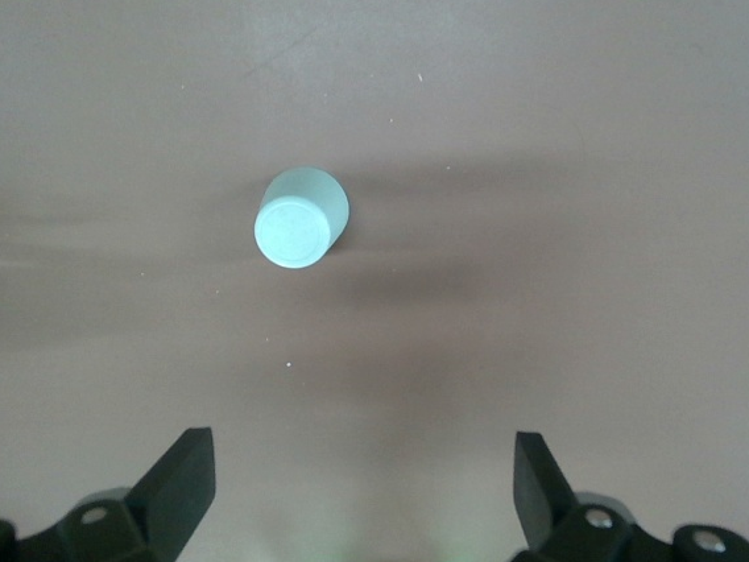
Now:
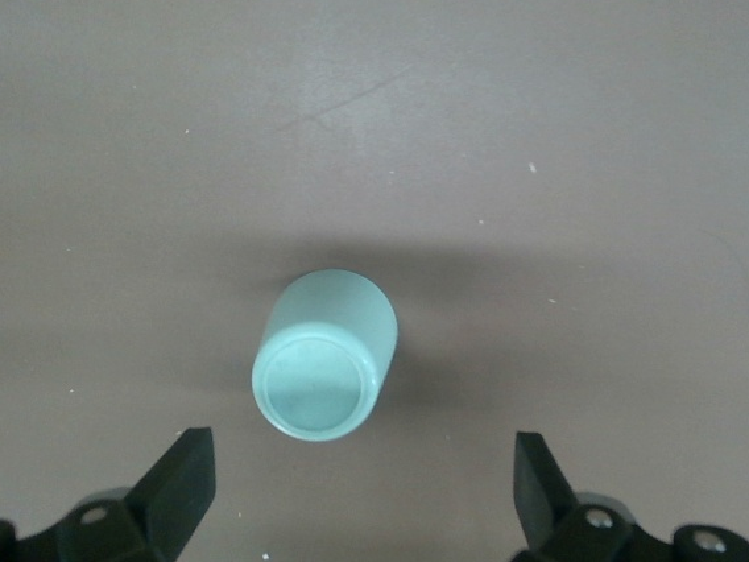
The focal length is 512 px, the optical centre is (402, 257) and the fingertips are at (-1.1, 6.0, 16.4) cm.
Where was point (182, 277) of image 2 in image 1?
[198, 186]
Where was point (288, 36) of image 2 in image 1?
[237, 8]
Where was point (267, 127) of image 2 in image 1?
[236, 76]
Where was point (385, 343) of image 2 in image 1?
[339, 214]
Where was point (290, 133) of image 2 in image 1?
[252, 78]
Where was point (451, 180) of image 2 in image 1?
[367, 94]
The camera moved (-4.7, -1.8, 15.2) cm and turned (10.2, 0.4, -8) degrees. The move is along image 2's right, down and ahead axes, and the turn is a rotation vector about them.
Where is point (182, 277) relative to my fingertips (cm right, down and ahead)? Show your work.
Match in image 1: (198, 186)
Lens distortion: small
Corrected for the turn = (198, 186) rotated by (-10.2, -0.4, 8) degrees = (202, 250)
Disparity in y = 250 − 277 = -27 px
Pixels from centre = 250 − 257 = -7 px
Depth = (focal length × move down − pixels from centre × move ahead) ÷ disparity = (512 × (-1.8) − (-7) × 15.2) ÷ (-27) = (-921.6 − (-106.4)) ÷ (-27) = -815.2 ÷ (-27) = 30.2 cm
Right of the camera = (x − centre x) × depth ÷ focal length = (182 − 402) × 30.2 ÷ 512 = -13.0 cm
Down from the camera = (y − centre y) × depth ÷ focal length = (277 − 257) × 30.2 ÷ 512 = 1.2 cm
From the fingertips = (right, down, depth) − fingertips = (-13.0, 1.2, 30.2) − (-1.1, 6.0, 16.4) = (-11.9, -4.8, 13.8) cm
Between the fingers? no
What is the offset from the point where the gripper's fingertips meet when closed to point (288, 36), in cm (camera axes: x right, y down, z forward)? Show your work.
Match in image 1: (237, 8)
Lens distortion: small
Corrected for the turn = (237, 8) rotated by (-10.2, -0.4, 8) degrees = (272, 93)
Disparity in y = 93 − 36 = 57 px
Pixels from centre = 93 − 257 = -164 px
Depth = (focal length × move down − pixels from centre × move ahead) ÷ disparity = (512 × (-1.8) − (-164) × 15.2) ÷ 57 = (-921.6 − (-2492.8)) ÷ 57 = 1571.2 ÷ 57 = 27.6 cm
Right of the camera ≈ -6.2 cm
Down from the camera ≈ -12.0 cm
From the fingertips = (right, down, depth) − fingertips = (-6.2, -12.0, 27.6) − (-1.1, 6.0, 16.4) = (-5.1, -18.0, 11.2) cm
Between the fingers? no
